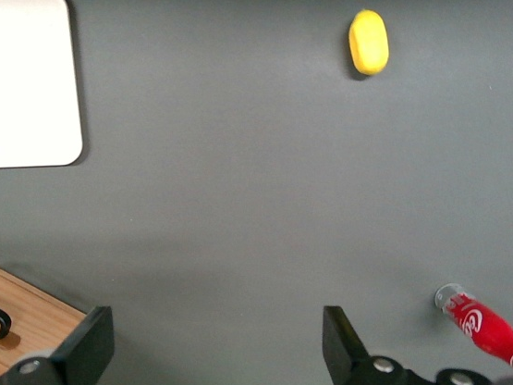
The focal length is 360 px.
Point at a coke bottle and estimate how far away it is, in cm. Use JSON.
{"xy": [482, 324], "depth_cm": 47.6}
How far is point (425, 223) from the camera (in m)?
0.559
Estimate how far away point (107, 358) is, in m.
0.132
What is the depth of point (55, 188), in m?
0.570
